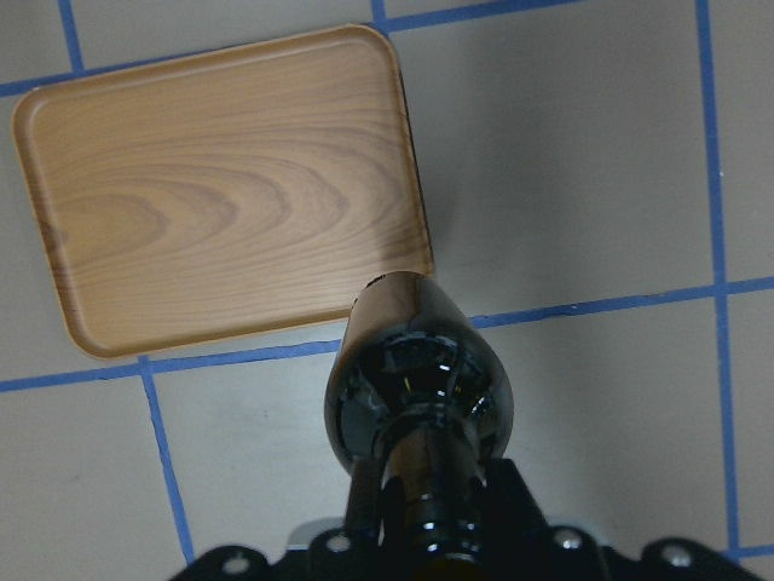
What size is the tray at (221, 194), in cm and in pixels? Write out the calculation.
Actual size ≈ 31.1 cm
Opposite edges: (40, 229), (414, 158)
Size in the image = √((414 − 40)² + (229 − 158)²) = 381 px
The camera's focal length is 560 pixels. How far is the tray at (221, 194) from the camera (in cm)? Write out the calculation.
Depth = focal length × actual size ÷ size in the image = 560 × 31.1 ÷ 381 = 45.7 cm
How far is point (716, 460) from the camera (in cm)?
48.0
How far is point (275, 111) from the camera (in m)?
0.44
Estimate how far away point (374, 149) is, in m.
0.44
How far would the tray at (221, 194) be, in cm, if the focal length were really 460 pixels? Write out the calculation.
Depth = focal length × actual size ÷ size in the image = 460 × 31.1 ÷ 381 = 37.5 cm
